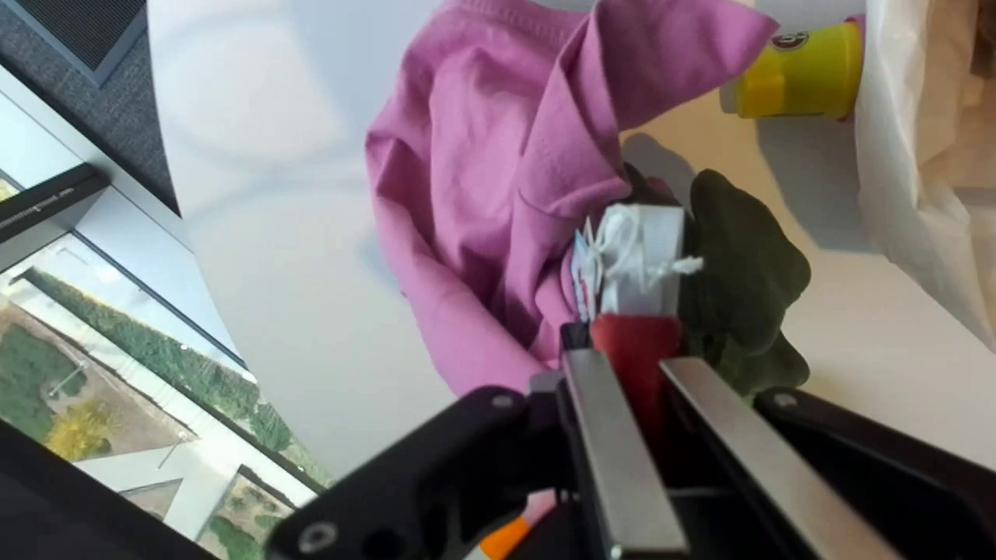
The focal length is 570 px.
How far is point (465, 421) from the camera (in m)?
0.109
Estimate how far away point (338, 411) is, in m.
0.465
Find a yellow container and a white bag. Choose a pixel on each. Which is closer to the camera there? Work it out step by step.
Yellow container: at (810, 75), depth: about 27.0 cm
White bag: at (919, 156), depth: about 21.1 cm
Comparison: 21.1 < 27.0
Closer to the camera: white bag
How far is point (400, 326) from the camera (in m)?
0.416
